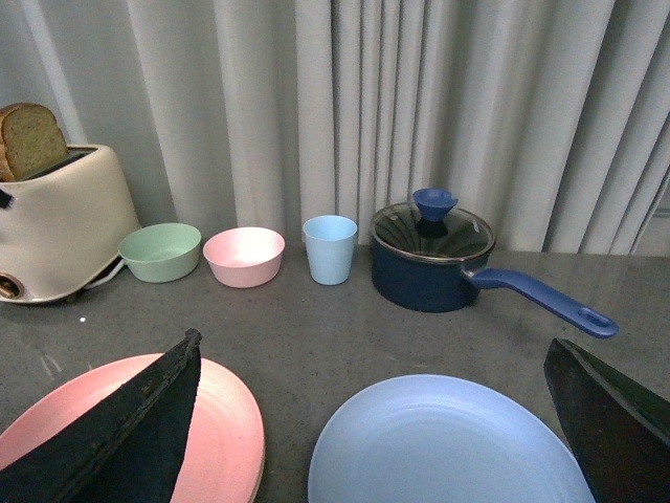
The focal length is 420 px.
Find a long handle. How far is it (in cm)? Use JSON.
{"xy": [563, 306], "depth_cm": 42.0}
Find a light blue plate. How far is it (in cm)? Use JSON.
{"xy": [422, 439], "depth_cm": 38.2}
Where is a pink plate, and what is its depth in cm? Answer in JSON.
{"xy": [222, 468], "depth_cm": 34.9}
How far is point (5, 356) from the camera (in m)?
0.480
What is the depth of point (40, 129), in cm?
58.0
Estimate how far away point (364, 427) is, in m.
0.384
